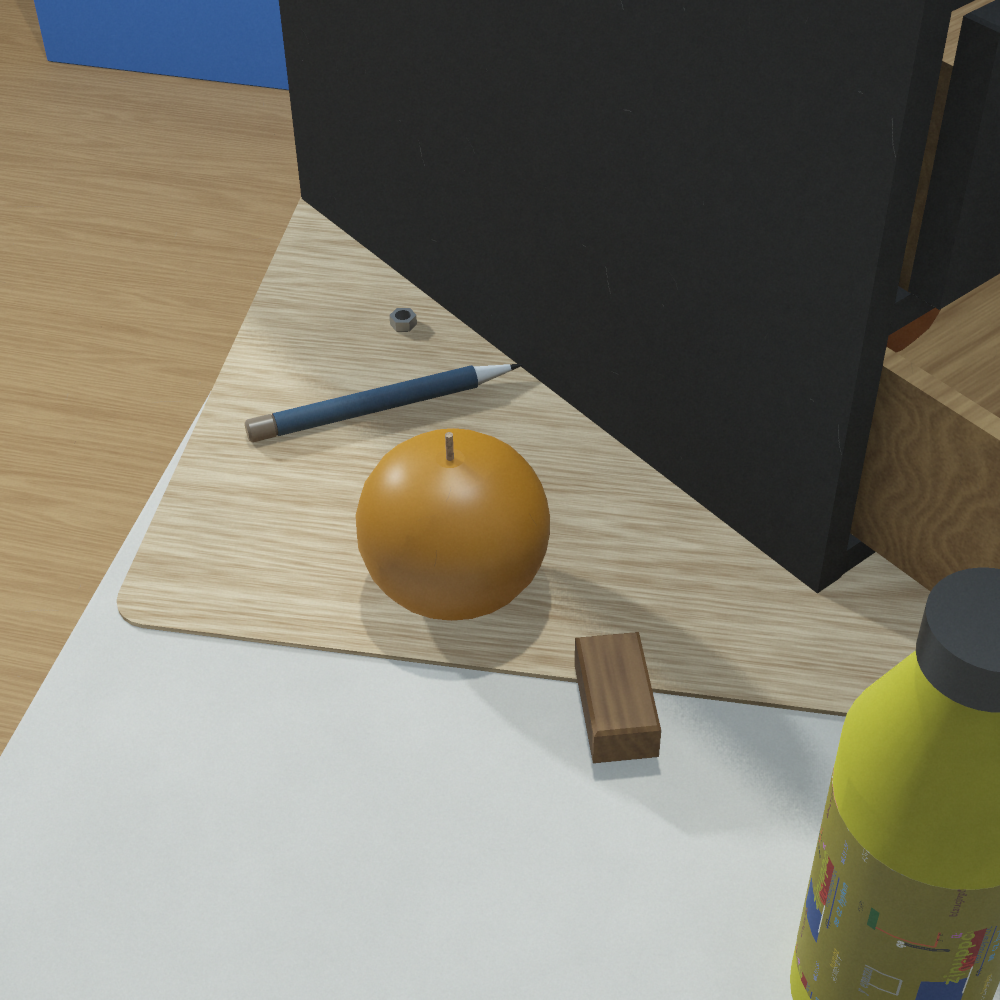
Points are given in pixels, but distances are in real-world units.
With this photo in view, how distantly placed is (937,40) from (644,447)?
217 mm

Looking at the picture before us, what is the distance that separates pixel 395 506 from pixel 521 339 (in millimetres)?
144

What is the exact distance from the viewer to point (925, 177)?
461 millimetres

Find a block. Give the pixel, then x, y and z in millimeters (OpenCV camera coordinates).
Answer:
[617, 698], at (37, 62, 507)

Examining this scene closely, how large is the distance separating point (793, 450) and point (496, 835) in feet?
0.518

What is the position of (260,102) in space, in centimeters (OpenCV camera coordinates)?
(-37.0, -61.4, 251.8)

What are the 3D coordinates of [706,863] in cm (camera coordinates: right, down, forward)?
(6.1, 10.8, 48.5)

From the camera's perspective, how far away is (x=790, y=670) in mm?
535

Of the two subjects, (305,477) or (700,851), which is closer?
(700,851)

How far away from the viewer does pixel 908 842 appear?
0.366 m

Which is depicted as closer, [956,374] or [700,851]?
[700,851]

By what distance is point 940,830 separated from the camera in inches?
14.18

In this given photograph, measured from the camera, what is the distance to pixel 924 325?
0.596 metres

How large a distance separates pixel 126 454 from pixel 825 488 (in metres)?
1.518

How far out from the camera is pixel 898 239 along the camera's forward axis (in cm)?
46.3

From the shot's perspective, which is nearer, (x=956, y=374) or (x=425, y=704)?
(x=425, y=704)

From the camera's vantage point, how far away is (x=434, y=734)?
0.520m

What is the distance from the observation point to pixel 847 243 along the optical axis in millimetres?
469
